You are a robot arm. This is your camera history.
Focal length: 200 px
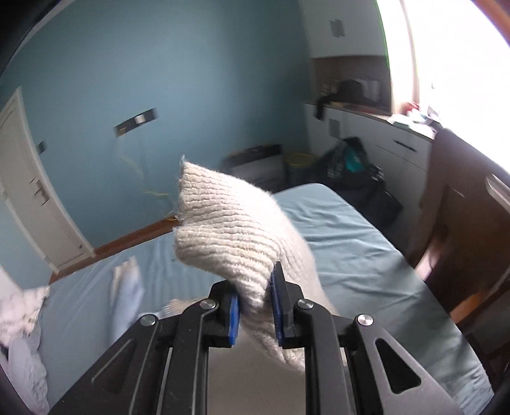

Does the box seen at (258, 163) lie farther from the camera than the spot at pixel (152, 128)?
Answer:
yes
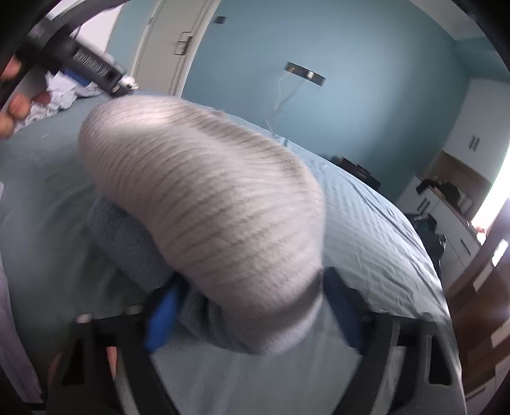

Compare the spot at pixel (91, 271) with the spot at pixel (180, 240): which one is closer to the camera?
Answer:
the spot at pixel (180, 240)
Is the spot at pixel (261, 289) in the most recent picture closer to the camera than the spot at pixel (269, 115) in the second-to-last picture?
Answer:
yes
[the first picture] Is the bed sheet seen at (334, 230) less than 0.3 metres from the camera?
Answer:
no
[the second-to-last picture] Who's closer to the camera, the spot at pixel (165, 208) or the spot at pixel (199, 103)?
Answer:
the spot at pixel (199, 103)
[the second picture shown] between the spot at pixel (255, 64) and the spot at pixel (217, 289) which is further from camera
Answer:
the spot at pixel (255, 64)
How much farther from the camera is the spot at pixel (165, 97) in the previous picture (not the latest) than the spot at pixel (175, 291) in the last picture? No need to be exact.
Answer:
1.0 metres
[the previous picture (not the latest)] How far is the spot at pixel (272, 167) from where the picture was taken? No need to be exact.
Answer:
1.6 metres
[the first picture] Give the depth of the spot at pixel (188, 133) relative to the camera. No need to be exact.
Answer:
1.3 metres
